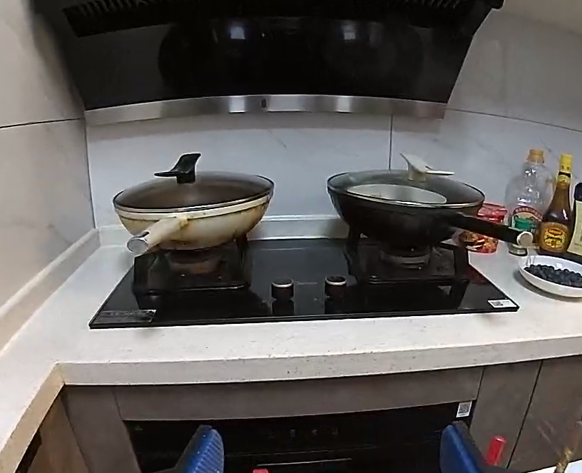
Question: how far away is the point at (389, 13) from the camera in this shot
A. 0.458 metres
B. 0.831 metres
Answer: B. 0.831 metres

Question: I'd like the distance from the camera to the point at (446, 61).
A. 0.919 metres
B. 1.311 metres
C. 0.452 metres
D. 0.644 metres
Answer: A. 0.919 metres

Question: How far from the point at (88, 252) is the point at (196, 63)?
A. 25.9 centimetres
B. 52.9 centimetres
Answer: B. 52.9 centimetres

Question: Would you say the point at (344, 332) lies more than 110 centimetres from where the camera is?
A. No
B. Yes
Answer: A. No

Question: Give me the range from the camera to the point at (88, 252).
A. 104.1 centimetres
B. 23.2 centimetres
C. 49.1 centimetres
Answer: A. 104.1 centimetres

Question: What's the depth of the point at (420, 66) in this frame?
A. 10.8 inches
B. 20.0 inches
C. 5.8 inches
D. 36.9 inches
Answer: D. 36.9 inches

